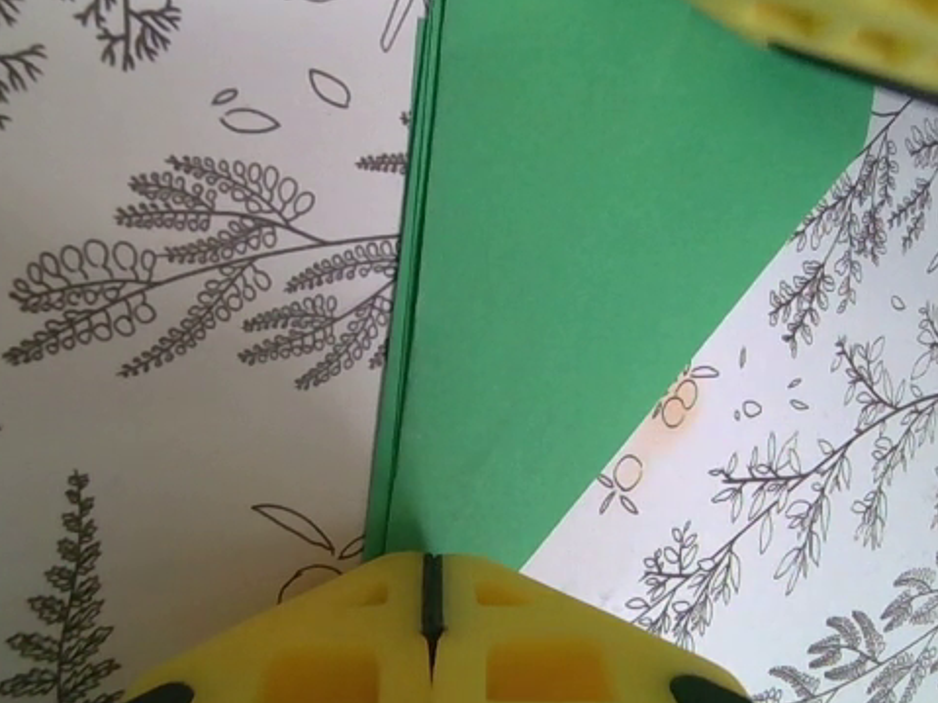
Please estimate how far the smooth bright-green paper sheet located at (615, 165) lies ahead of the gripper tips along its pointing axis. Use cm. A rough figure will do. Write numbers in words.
four centimetres
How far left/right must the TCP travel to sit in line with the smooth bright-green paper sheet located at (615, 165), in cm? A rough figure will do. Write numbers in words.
right by three centimetres
